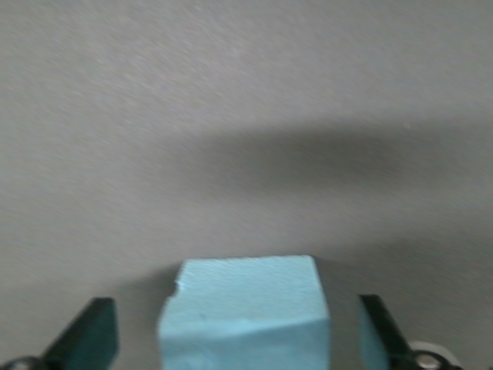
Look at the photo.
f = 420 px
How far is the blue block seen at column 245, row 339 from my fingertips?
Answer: 30mm
